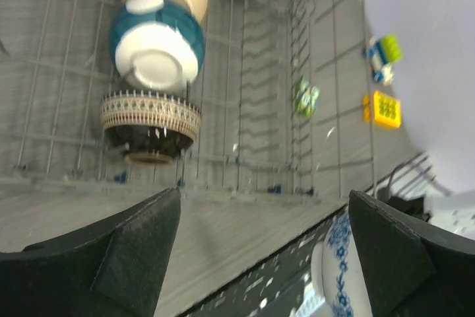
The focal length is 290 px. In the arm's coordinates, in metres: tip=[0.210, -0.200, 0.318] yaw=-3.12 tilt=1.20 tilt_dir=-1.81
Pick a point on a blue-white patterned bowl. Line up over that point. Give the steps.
Blue-white patterned bowl: at (337, 277)
Going straight down, the gripper lands at: (145, 219)
Gap right in the image ≈ 0.097 m
Gap up in the image ≈ -0.053 m
Image right, in the arm's axes = (cos(yaw), sin(yaw)) = (cos(-3.12), sin(-3.12)) = (-1.000, -0.022)
Image up, in the arm's axes = (-sin(yaw), cos(yaw)) = (0.022, -1.000)
Move = gap right × image right + gap up × image up = 0.097 × (-1.000, -0.022) + (-0.053) × (0.022, -1.000) = (-0.098, 0.051) m
Target = tip + move = (0.210, -0.200) + (-0.098, 0.051) = (0.112, -0.149) m
Length of the move = √((-0.098)² + 0.051²) = 0.110 m
Lined up already (within 0.02 m)? 0.110 ≥ 0.02, so no
